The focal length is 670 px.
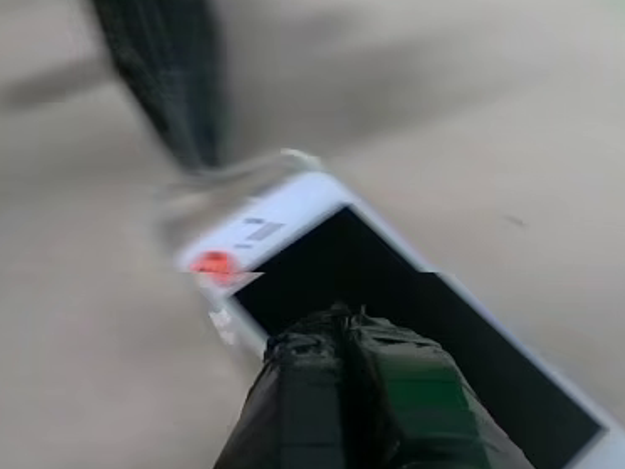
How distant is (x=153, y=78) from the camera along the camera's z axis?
18.6 centimetres

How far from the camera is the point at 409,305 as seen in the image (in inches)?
7.52

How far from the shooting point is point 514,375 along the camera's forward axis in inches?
7.12

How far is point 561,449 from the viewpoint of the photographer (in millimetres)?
170

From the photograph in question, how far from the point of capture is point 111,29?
0.184m

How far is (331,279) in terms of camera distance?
7.60 inches

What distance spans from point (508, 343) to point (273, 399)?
0.431 feet

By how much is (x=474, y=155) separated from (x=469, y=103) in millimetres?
24

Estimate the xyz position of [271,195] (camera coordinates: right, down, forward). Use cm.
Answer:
(-1.3, -1.2, 20.6)

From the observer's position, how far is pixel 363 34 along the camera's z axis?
25.4cm

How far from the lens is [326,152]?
8.61 inches

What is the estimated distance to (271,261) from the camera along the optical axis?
0.194 metres

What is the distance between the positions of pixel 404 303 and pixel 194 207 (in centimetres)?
6.9

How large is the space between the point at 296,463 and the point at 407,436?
0.011 meters

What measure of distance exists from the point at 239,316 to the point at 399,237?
56 mm

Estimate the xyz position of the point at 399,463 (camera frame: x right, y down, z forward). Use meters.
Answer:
(0.008, 0.022, 0.062)

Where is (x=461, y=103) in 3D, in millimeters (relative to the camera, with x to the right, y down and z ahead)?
(52, -46, 241)
